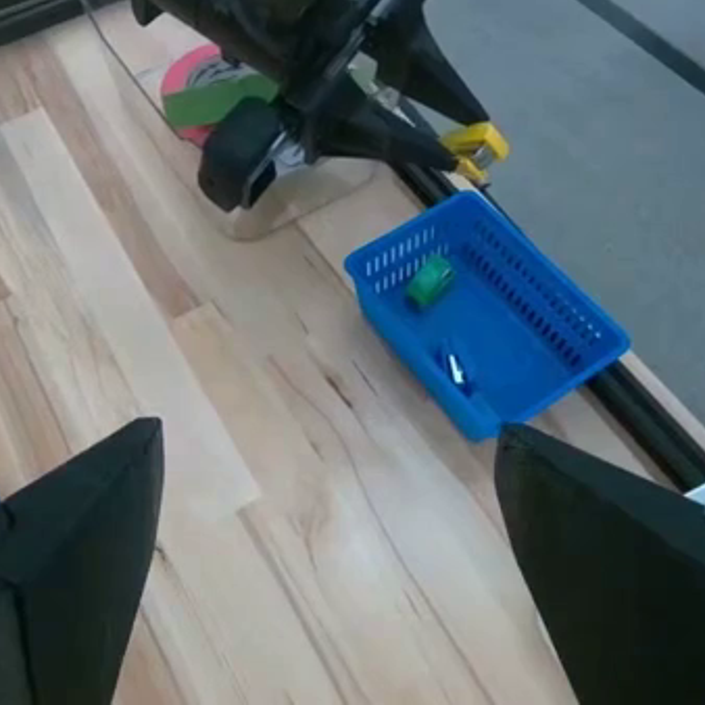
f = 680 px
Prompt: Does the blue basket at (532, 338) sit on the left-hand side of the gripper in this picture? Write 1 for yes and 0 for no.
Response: 0

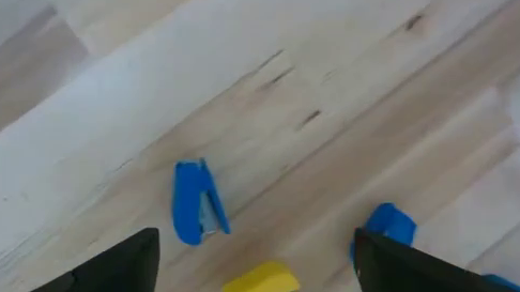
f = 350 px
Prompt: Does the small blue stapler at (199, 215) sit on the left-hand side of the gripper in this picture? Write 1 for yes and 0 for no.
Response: 1

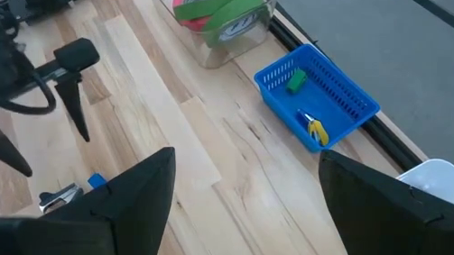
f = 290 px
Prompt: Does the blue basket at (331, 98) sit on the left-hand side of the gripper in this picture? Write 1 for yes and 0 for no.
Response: 0

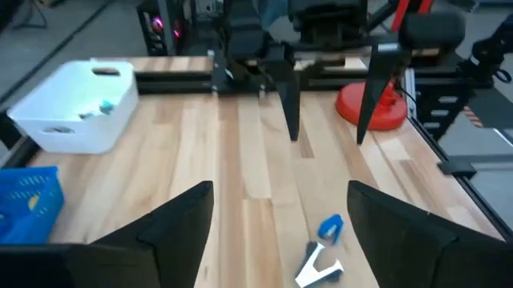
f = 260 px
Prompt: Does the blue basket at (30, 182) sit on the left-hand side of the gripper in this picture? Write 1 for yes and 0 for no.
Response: 1

